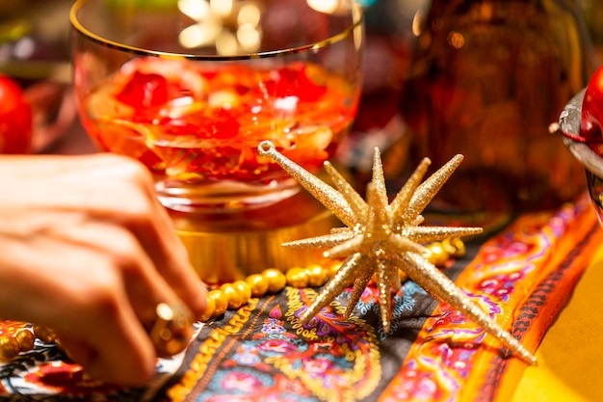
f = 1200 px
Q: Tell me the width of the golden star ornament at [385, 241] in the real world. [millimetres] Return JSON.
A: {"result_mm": 94}
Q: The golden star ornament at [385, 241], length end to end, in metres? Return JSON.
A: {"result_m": 0.144}
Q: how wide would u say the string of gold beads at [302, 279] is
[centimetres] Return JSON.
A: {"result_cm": 0.9}
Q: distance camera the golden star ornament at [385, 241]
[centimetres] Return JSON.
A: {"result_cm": 49.2}
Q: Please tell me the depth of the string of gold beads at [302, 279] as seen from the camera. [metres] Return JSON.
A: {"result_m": 0.558}
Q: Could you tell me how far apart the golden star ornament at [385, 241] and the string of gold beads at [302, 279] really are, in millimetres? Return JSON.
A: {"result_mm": 77}
